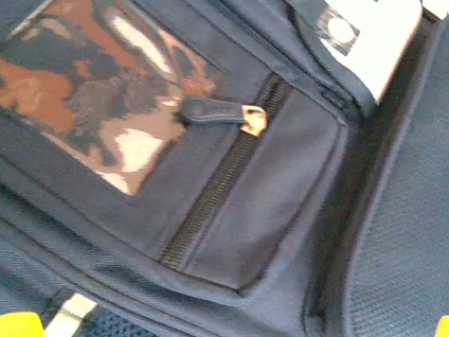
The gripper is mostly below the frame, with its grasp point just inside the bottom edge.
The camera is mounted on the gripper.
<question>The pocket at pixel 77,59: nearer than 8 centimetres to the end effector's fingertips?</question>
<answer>Nope.</answer>
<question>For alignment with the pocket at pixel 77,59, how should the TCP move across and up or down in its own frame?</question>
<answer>6.7 centimetres left, then 4.0 centimetres up.</answer>
